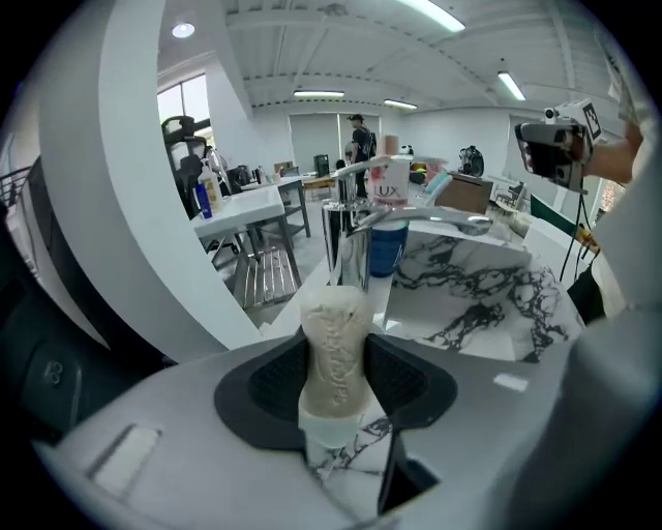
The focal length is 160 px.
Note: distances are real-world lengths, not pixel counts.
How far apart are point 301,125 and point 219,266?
4.750 metres

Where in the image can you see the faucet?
[357, 243]

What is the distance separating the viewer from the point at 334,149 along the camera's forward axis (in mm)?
4374

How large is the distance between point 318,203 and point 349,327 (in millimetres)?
3454

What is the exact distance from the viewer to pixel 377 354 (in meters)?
0.080

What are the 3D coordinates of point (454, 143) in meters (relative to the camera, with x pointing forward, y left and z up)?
(3.600, -4.004, 3.939)

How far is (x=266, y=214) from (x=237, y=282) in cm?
68.9

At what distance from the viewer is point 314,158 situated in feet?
14.208

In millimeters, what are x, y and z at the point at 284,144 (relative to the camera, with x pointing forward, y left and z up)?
(3774, 1390, 3419)

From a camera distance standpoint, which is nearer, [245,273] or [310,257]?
[245,273]

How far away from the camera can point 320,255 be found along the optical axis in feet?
5.473

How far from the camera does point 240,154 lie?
345.4cm

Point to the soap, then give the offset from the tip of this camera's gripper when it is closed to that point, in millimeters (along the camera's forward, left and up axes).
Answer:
(335, 346), offset (-21, 6, 2)

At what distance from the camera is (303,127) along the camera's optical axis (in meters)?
3.710

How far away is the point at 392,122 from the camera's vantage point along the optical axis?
4419mm

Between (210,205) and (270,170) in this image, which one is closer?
(210,205)

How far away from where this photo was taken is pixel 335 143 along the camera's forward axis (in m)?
4.266

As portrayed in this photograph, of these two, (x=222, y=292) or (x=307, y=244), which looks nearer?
(x=222, y=292)

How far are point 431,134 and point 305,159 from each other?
14.489ft
